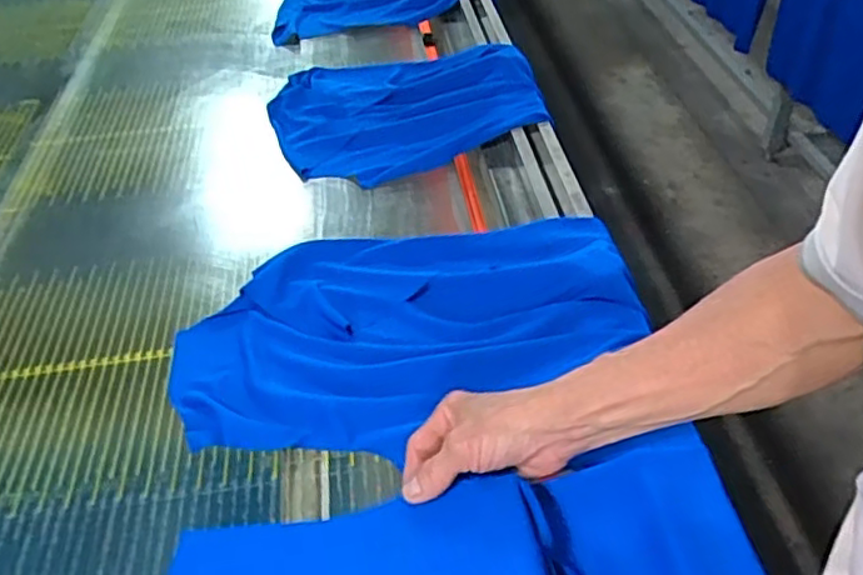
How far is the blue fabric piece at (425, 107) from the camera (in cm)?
92.8
